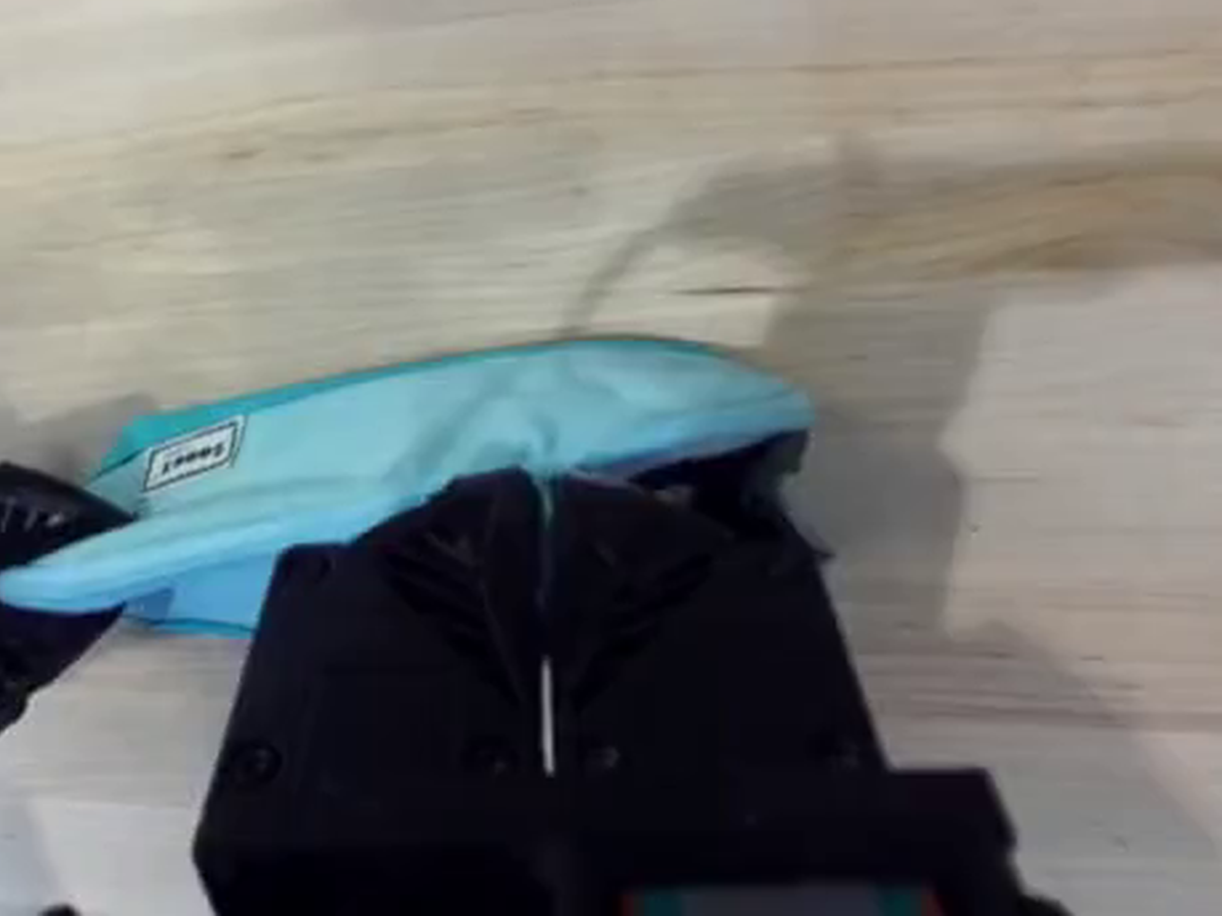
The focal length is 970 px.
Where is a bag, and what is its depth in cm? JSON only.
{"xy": [395, 438], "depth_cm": 27.7}
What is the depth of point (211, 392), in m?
0.348
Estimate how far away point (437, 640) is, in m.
0.132
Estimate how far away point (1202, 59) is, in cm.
27.1
